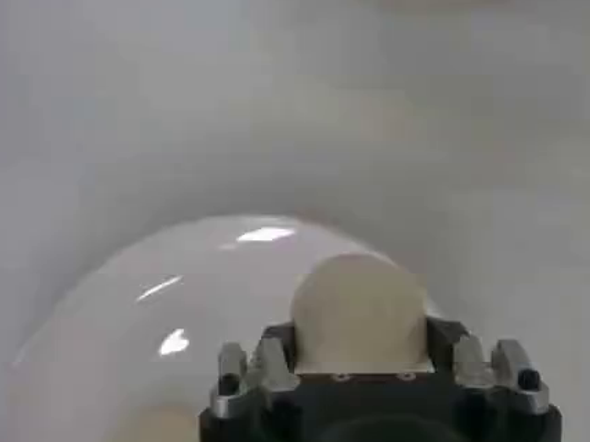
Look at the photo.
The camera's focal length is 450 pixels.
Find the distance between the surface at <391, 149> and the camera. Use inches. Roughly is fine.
13 inches, roughly.
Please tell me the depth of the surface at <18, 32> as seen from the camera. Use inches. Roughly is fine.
Approximately 13 inches.
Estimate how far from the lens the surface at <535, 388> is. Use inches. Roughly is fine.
Somewhere near 5 inches.
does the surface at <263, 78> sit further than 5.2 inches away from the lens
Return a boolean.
True
